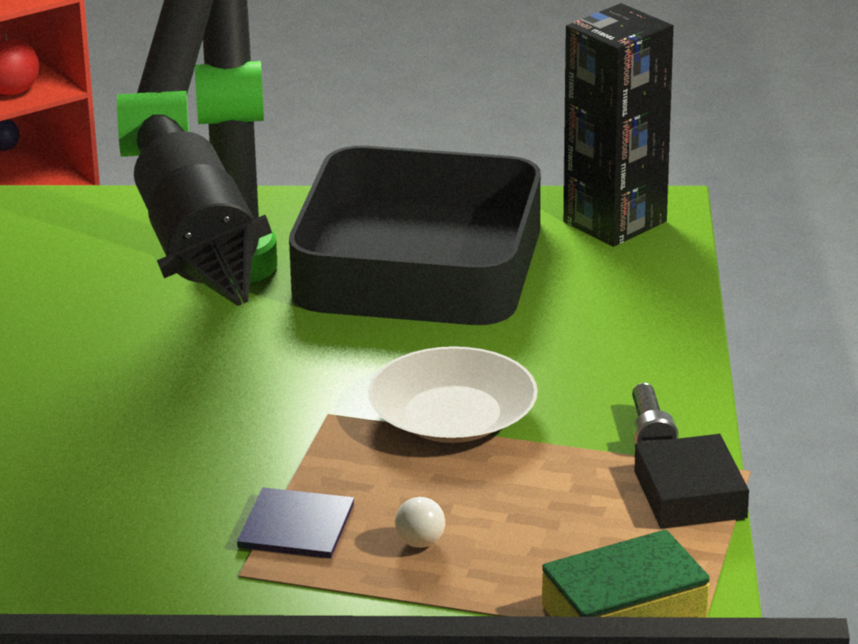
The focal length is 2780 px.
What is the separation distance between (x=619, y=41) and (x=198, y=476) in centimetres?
58.5

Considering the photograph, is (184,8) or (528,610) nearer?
(528,610)

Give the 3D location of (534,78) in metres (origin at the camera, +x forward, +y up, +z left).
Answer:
(4.421, 0.387, -0.168)

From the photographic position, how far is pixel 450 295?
2534mm

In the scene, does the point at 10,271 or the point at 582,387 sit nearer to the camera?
the point at 582,387

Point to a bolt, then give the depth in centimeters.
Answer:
(651,417), 233.7 centimeters

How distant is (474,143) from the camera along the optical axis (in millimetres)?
4230

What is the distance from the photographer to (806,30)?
4560 millimetres

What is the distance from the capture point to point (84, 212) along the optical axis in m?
2.743

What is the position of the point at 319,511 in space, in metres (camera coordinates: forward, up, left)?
(2.280, -0.155, 0.089)

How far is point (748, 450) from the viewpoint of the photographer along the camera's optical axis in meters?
3.498

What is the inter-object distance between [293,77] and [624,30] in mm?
1890

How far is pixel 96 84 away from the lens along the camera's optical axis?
4.423 meters

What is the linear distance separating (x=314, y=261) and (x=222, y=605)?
18.00 inches

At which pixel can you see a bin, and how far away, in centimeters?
(416,235), 268.6 centimeters

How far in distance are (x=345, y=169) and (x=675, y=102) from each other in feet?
5.539

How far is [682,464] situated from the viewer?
7.517 feet

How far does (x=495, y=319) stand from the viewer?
2.547 metres

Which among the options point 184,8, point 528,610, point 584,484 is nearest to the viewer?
point 528,610
